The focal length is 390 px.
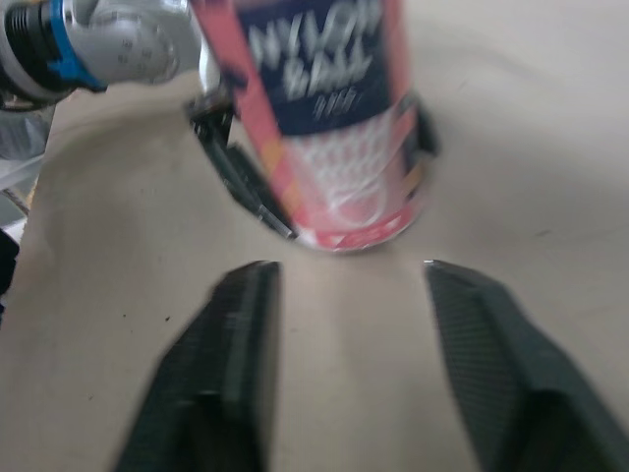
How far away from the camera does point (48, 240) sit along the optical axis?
0.610ft

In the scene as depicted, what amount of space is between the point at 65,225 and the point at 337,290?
14.7 centimetres

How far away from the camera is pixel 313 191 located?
13.6cm

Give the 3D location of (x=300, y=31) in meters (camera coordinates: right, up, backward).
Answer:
(-0.004, 0.053, -0.098)

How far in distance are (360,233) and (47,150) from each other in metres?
0.227

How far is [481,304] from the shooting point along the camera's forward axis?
0.231 ft

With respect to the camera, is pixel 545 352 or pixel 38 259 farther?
pixel 38 259

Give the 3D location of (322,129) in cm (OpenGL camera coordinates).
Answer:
(0.2, 3.3, -11.7)

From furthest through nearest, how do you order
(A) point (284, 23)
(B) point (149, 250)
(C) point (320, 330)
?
1. (B) point (149, 250)
2. (C) point (320, 330)
3. (A) point (284, 23)

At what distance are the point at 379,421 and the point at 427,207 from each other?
0.299 ft

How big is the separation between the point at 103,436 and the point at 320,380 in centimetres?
6.7

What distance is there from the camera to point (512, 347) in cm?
6.2

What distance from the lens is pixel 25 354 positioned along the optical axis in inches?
5.51

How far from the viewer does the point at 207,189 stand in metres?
0.193

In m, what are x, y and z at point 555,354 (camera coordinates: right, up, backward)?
(0.039, -0.019, -0.061)

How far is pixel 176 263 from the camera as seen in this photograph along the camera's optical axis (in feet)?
0.528

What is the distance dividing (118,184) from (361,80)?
0.159 metres

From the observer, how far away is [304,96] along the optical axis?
0.110 m

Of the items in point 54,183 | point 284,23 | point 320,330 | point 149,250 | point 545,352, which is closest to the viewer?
point 545,352

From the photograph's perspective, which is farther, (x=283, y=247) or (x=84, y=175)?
(x=84, y=175)

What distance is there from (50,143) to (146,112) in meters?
0.067

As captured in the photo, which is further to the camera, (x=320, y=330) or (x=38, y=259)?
(x=38, y=259)

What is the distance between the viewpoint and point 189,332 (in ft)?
0.211
